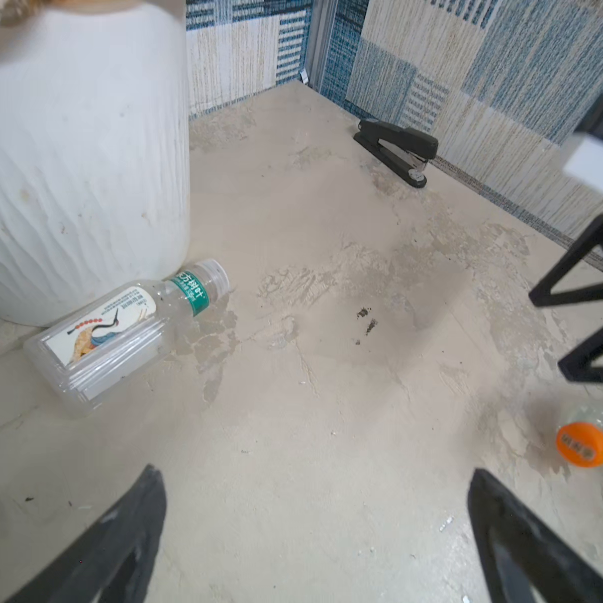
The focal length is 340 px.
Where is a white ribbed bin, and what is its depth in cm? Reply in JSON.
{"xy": [21, 130], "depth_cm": 17.4}
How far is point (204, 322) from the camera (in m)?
0.35
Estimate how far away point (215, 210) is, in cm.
43.8
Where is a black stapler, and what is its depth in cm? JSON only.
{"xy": [403, 147], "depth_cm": 54.8}
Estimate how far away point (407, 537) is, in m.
0.28
